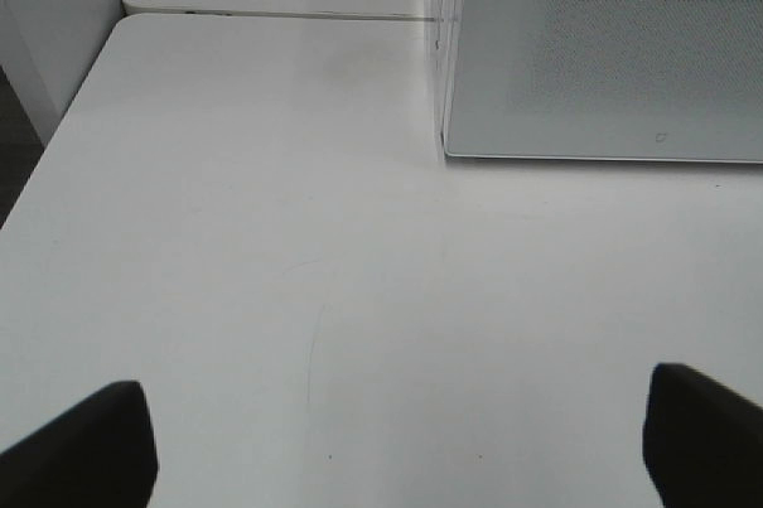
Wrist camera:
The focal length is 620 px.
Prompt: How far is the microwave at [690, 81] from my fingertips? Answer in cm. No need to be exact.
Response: 45cm.

